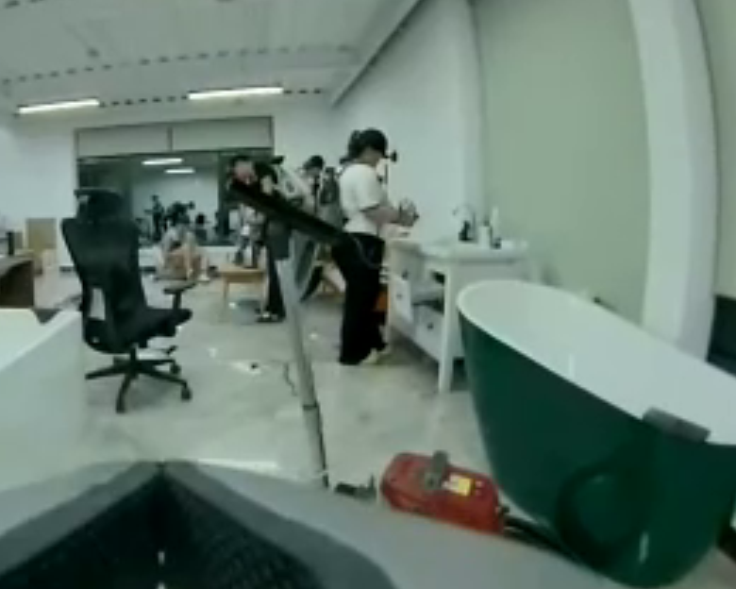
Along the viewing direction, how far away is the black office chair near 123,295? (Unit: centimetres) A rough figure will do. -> 181 cm
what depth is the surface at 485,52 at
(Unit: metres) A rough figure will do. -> 2.99 m
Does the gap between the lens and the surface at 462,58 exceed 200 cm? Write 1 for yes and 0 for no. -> 1
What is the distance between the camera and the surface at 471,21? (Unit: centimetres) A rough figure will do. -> 304 cm
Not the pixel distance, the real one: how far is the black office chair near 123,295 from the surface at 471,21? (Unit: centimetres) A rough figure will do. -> 311 cm
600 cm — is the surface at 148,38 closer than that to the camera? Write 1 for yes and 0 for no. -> 1
